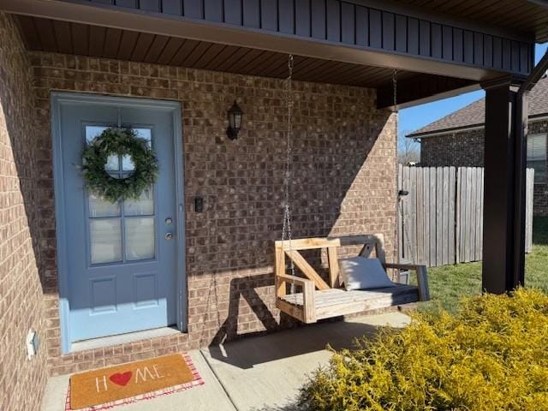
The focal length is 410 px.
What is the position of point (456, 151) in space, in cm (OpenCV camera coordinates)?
(582, -170, 1290)

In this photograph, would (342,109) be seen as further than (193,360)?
Yes

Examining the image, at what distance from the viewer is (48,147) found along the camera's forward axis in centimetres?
322

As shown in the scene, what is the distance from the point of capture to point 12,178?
229 centimetres

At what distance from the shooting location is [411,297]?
3688mm

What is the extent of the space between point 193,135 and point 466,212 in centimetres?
555

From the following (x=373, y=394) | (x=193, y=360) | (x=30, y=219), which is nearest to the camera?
(x=373, y=394)

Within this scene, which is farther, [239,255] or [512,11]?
[239,255]

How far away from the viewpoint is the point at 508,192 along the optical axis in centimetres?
336

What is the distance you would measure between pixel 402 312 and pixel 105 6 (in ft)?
14.0

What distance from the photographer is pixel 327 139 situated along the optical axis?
4.38 meters

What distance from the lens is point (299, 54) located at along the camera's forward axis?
8.83ft

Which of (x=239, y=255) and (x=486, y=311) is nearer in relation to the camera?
(x=486, y=311)

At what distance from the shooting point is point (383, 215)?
4.76m

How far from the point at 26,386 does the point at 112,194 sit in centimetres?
159

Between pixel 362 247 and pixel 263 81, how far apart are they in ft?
6.88

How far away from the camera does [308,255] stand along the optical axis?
433 cm

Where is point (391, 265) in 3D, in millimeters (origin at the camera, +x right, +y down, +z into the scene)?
(1216, 624, 4188)

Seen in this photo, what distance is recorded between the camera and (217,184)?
3832 mm

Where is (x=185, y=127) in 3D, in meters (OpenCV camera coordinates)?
(-0.80, -0.71, 3.67)

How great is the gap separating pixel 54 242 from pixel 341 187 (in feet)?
9.30

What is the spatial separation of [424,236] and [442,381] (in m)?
5.49

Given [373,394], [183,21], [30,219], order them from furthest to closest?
[30,219] > [183,21] > [373,394]
